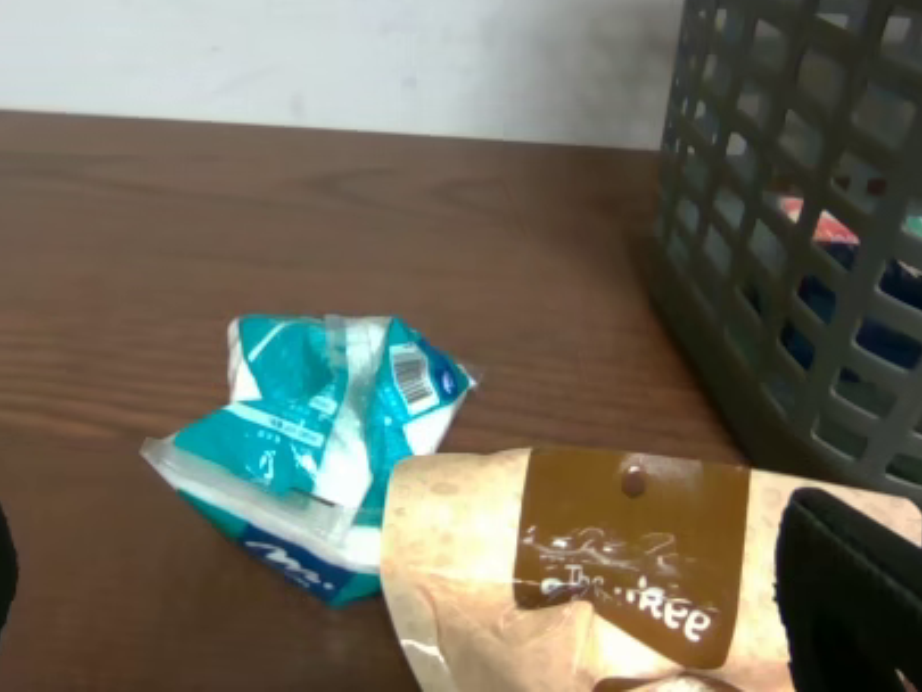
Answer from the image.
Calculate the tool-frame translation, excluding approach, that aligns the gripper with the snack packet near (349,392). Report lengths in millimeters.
4 mm to the left, 82 mm down.
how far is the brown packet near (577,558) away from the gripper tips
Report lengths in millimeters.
Approx. 157 mm.
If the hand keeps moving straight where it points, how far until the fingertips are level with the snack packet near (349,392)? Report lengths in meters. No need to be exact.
Approx. 0.15 m.
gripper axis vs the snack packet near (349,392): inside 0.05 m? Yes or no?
No.
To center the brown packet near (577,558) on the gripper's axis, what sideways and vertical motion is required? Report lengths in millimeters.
67 mm to the right, 104 mm down.
